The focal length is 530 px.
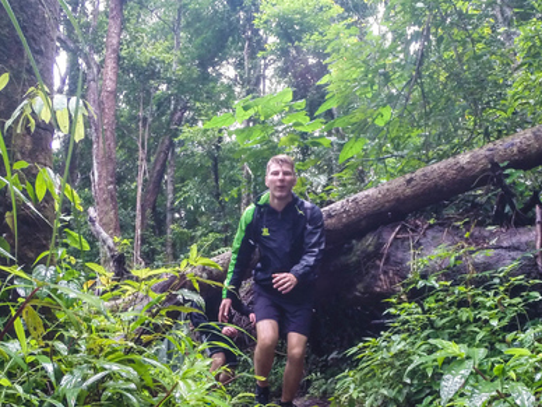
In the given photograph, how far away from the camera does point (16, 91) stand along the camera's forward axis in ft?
7.99

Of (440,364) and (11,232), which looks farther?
(440,364)

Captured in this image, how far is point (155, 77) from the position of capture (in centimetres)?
1662

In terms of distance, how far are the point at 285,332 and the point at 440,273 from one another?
1422 mm

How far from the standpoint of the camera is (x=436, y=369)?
3.51m

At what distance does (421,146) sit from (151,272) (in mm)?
4584

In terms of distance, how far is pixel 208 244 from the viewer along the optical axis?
421 inches

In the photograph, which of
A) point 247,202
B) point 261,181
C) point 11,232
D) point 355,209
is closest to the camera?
point 11,232

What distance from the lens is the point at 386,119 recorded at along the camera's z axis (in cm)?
579

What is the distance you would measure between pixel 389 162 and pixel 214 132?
20.4ft

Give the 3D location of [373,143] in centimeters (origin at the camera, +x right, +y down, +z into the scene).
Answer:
(121, -69, 617)

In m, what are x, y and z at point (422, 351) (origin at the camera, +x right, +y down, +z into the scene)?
(1.05, 1.02, 3.48)

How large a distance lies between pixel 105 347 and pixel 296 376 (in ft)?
8.39

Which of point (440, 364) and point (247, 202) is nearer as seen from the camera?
point (440, 364)

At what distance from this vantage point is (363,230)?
17.2 ft

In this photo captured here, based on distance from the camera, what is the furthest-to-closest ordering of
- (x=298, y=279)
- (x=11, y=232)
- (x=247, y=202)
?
1. (x=247, y=202)
2. (x=298, y=279)
3. (x=11, y=232)

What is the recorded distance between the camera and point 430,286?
4323mm

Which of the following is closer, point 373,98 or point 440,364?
point 440,364

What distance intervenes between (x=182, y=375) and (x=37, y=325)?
517 millimetres

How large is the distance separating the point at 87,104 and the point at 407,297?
3609mm

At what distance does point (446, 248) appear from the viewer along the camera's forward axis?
4.44 meters

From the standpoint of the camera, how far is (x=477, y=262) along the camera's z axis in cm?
427

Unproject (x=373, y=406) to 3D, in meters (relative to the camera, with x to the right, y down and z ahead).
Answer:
(0.76, 1.49, 3.68)
